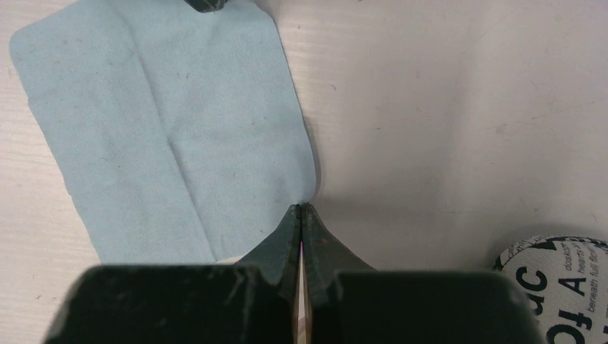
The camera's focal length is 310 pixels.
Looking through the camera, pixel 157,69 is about 0.152 meters away.
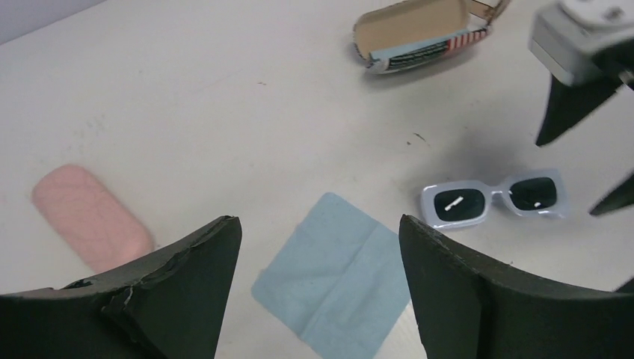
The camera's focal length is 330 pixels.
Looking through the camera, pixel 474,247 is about 0.330 meters away.
